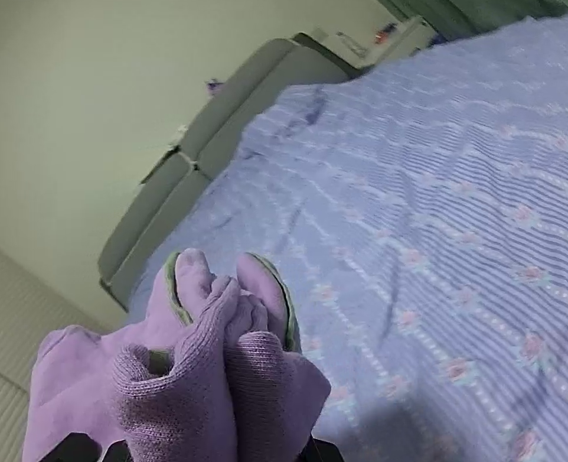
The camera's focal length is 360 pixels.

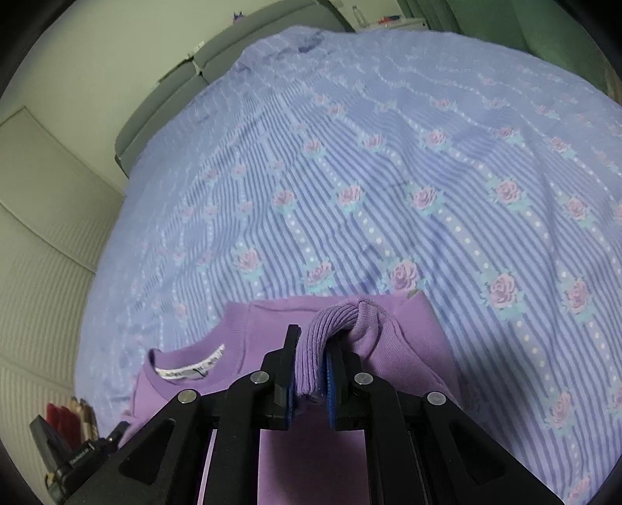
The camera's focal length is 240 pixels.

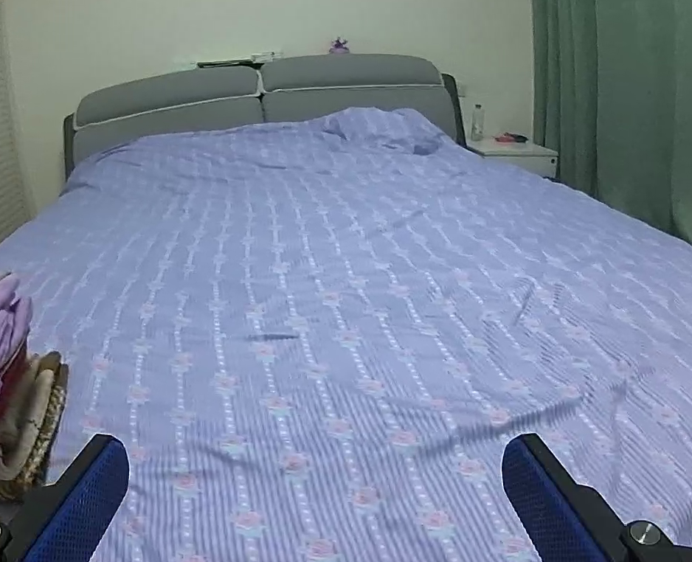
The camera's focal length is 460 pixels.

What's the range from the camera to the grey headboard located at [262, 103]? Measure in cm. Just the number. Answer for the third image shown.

188.7

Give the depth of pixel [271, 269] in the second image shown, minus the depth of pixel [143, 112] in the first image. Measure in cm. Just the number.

-181.2

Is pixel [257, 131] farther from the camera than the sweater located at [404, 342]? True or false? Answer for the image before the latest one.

true

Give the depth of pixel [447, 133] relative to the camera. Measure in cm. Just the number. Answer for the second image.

16.0

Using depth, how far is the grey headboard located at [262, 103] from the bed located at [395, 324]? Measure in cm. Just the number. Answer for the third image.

163.6

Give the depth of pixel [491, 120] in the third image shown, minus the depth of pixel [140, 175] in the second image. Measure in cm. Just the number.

147.0

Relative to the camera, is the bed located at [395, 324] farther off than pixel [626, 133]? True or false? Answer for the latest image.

false

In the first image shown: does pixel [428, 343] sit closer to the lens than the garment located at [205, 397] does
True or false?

false

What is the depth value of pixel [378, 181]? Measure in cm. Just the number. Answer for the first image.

51.9

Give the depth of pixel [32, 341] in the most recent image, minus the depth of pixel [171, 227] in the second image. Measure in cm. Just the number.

21.5

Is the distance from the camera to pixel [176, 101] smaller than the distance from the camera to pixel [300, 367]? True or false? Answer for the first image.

false

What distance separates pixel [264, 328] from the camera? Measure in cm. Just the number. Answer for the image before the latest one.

15.6

